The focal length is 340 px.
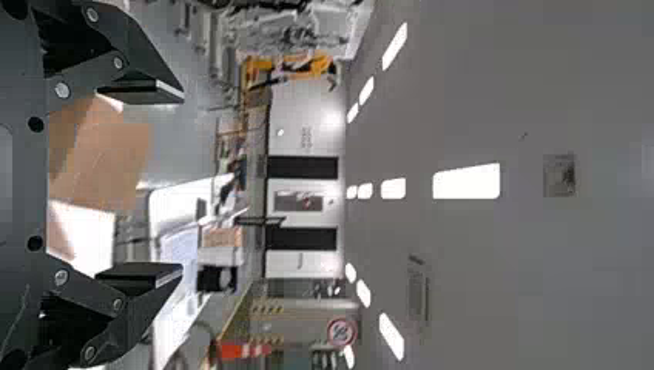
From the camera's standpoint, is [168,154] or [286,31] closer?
[168,154]

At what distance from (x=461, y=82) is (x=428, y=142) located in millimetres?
973

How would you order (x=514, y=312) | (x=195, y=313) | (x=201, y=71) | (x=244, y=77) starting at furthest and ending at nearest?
(x=244, y=77) → (x=201, y=71) → (x=514, y=312) → (x=195, y=313)

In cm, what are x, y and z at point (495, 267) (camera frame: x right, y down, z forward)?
(132.8, 66.2, 261.6)

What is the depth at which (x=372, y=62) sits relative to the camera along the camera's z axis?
7.230 metres

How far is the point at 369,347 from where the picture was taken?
6.883 meters

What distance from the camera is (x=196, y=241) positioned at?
1.418 metres

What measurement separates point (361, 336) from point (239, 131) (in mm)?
5371

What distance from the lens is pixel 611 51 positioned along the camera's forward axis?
5.504 feet

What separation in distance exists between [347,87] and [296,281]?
553.5cm

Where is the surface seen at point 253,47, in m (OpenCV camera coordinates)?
(-1.140, -2.122, 5.152)

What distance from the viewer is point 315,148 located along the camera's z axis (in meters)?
9.007

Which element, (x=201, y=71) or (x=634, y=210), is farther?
(x=201, y=71)

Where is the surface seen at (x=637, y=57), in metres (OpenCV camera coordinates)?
(1.446, -0.588, 1.545)

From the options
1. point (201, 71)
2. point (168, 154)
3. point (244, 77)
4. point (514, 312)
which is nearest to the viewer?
point (514, 312)

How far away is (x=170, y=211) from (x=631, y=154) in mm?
2030

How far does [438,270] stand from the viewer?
3697 mm

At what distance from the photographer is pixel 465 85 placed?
3.226m

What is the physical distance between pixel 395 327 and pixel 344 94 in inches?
239.31

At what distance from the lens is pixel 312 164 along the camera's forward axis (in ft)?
29.711

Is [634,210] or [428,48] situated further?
[428,48]

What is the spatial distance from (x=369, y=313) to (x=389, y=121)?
13.066ft

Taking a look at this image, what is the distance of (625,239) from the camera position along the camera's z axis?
1.579 metres
